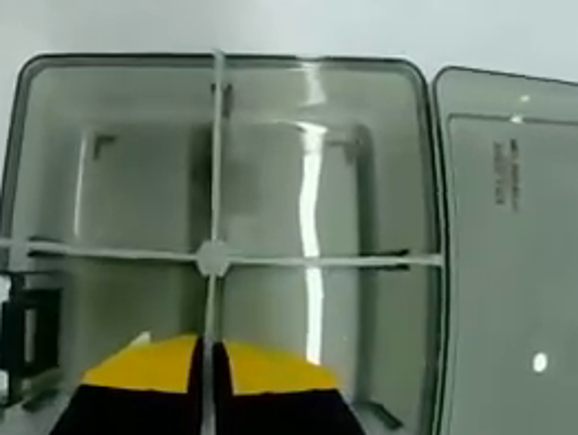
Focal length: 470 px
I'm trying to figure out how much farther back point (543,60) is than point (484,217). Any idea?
Around 4 cm.

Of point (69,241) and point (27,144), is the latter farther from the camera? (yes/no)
No.

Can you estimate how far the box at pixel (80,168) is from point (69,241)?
Around 3 cm.

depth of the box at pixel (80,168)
Around 15 cm.

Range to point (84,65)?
Around 11 cm.

